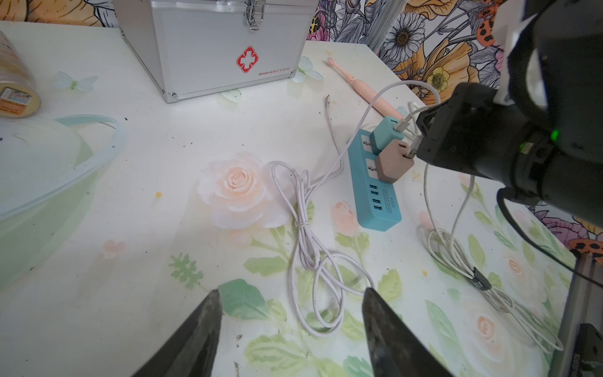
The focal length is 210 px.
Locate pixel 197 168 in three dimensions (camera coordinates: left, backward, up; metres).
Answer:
(0.122, -0.266, 0.017)

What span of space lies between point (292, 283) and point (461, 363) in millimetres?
218

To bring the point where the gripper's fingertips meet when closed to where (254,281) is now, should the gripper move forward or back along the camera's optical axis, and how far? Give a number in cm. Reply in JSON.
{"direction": "forward", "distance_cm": 12.4}

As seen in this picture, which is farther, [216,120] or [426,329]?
[216,120]

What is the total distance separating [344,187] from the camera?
0.33 metres

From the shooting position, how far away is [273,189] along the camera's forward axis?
28.5cm

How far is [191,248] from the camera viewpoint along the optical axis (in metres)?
0.22

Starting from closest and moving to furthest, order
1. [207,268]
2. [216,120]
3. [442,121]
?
[442,121], [207,268], [216,120]

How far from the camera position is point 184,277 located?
20.2cm

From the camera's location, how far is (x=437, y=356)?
0.789 feet

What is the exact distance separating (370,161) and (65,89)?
0.42 meters

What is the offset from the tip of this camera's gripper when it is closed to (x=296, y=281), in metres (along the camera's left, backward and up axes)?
(-0.001, -0.138, -0.051)

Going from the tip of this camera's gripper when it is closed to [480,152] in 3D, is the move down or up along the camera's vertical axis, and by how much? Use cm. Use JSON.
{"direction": "up", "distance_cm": 7.4}

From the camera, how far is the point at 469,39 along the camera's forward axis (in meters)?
0.53

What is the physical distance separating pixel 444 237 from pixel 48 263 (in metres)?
0.48

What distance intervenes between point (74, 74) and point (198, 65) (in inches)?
6.32

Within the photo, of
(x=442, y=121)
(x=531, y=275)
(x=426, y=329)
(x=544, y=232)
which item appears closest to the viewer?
(x=442, y=121)

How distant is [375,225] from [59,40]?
51.0 cm

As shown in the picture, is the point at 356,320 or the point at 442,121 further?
the point at 356,320

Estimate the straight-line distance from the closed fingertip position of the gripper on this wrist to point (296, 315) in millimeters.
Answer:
144

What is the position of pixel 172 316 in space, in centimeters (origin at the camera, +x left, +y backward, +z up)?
(10.7, -18.4, -10.9)

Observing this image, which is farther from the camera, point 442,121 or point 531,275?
point 531,275

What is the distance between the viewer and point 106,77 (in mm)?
292

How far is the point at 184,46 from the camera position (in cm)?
25.9

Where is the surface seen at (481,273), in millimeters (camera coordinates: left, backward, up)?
(-291, -329, -132)

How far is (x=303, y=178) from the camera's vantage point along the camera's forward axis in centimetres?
30.2

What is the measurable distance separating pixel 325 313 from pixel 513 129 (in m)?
0.22
